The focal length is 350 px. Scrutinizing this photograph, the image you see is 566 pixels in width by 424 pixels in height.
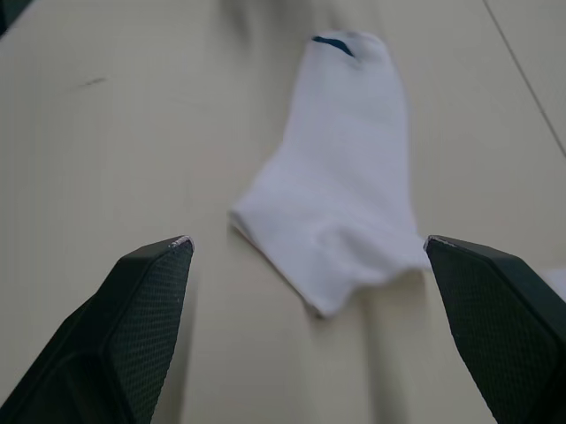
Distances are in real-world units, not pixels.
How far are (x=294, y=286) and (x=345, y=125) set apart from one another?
0.108m

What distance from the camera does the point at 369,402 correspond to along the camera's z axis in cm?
13.2

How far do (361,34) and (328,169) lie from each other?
14.9 cm

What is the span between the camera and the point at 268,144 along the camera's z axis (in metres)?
0.180

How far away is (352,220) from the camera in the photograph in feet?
0.556

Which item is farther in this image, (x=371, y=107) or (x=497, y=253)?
(x=371, y=107)

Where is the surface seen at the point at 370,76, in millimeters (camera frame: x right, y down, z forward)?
(62, -95, 243)

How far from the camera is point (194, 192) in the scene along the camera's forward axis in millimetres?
153

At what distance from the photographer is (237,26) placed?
22.2 cm

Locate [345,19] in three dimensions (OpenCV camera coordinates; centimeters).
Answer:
(4.9, -15.1, 27.2)

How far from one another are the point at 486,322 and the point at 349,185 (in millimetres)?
115

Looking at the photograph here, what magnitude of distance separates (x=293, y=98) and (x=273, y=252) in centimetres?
10.2

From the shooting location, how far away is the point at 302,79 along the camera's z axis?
0.216 metres

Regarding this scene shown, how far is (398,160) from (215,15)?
149mm

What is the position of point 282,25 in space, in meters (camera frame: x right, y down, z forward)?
(0.000, -0.130, 0.241)

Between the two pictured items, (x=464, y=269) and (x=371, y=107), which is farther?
(x=371, y=107)

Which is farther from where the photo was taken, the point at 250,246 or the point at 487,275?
the point at 250,246

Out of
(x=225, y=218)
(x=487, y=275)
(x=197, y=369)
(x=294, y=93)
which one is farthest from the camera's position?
(x=294, y=93)

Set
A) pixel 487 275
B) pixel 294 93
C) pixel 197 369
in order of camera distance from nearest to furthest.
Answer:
pixel 487 275 → pixel 197 369 → pixel 294 93

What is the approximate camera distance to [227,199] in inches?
6.11

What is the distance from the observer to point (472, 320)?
0.078 metres

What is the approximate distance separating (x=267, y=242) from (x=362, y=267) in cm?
4.5

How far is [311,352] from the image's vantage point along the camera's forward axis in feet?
0.442
